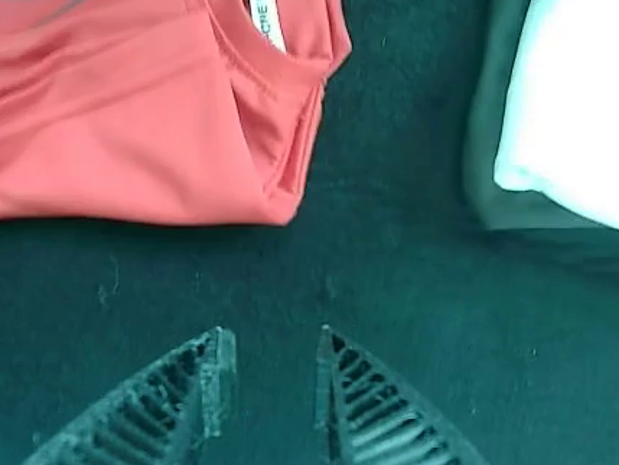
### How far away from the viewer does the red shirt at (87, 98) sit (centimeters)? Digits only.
24.9

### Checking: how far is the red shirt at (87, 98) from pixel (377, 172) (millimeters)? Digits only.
123

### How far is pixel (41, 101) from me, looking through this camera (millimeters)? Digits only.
249

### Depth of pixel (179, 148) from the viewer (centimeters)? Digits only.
24.9

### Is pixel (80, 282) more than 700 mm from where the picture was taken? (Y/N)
N

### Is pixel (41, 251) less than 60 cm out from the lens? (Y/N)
Y

